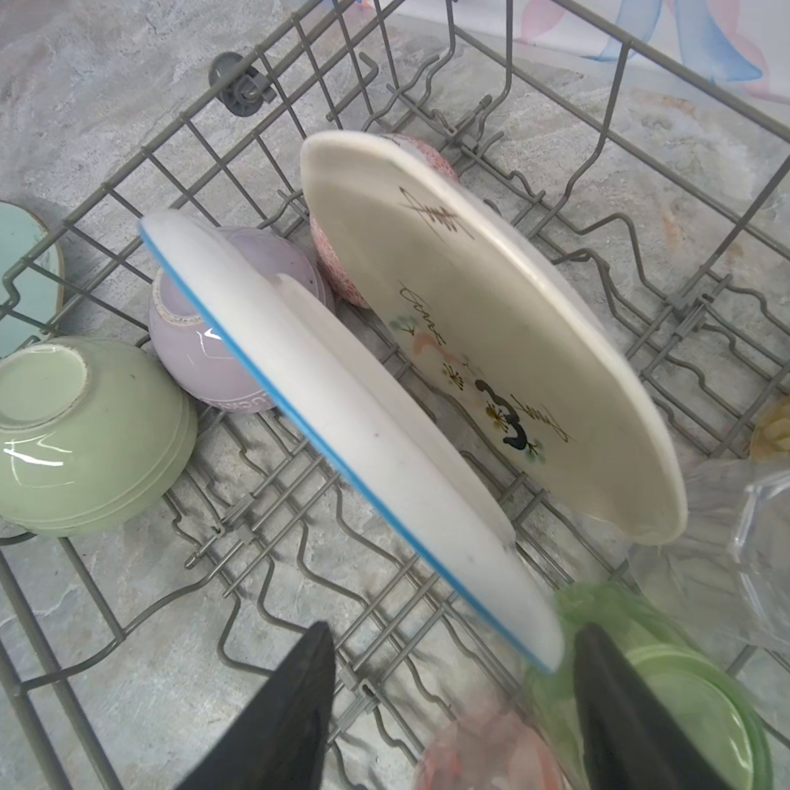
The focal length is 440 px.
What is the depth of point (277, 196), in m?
0.352
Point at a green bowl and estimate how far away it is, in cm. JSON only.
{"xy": [77, 426], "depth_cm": 23.0}
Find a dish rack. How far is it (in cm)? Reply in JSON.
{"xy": [722, 343], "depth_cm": 27.7}
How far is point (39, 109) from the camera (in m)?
0.411
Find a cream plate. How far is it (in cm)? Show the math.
Position in the image: (569, 385)
Endpoints: (307, 139), (685, 517)
Span in pixels = √((685 − 307)² + (517 − 139)²) = 535 px
Physical span ≈ 15.3 cm
Depth = focal length × physical span / span in pixels = 440 × 15.3 / 535 = 12.6 cm
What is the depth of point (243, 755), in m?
0.057
